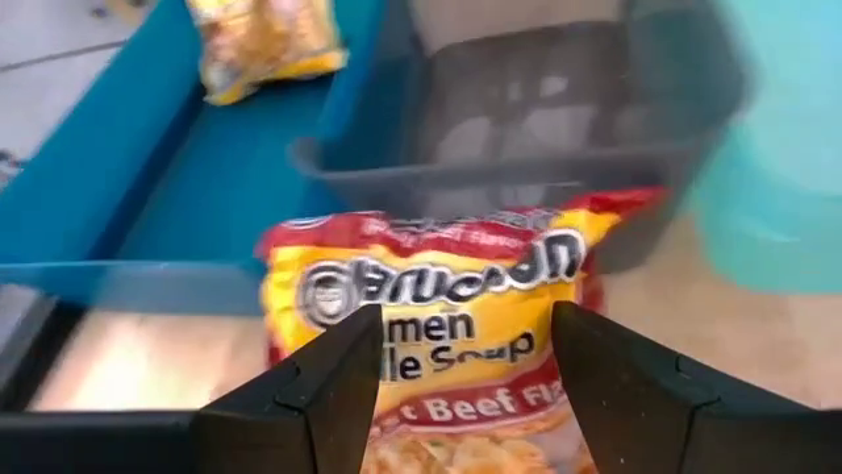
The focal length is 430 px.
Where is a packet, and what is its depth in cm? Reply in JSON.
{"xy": [270, 38], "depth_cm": 29.2}
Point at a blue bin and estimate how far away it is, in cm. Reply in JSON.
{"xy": [150, 192], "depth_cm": 29.4}
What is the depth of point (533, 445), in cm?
11.2
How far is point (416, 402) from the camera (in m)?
0.106
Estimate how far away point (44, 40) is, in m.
3.029
